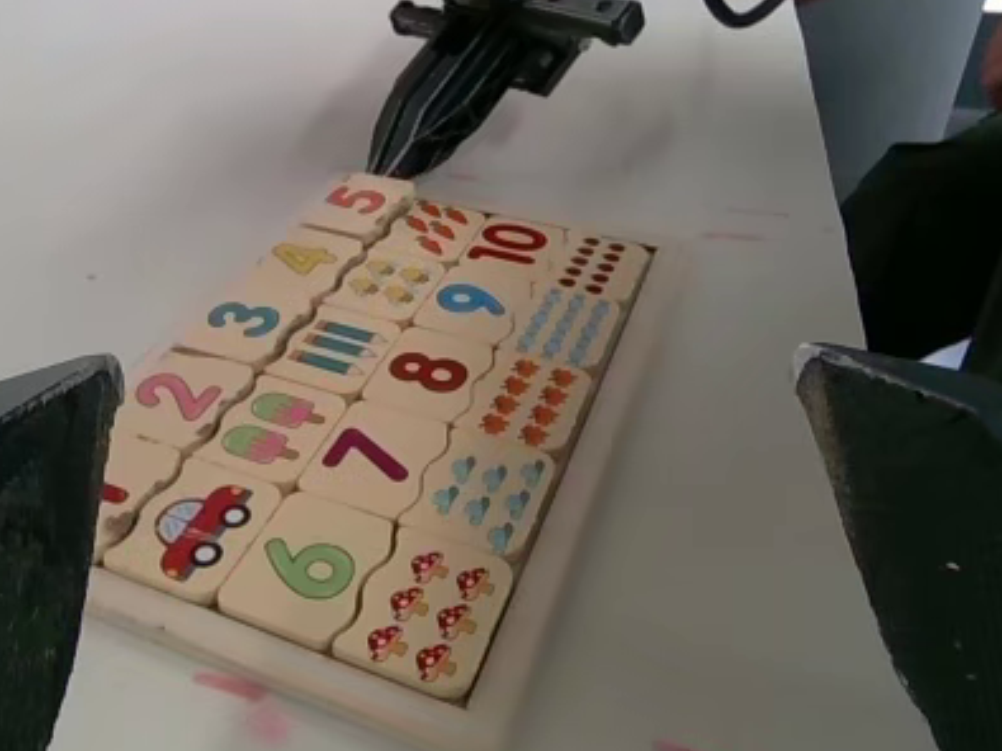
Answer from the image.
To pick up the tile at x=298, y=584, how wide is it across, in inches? Looks like 1 in.
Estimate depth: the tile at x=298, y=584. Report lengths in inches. Approximately 8 in.
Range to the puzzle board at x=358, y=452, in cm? Somewhere near 24 cm.
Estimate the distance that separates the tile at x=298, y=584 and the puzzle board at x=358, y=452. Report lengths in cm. Close to 4 cm.
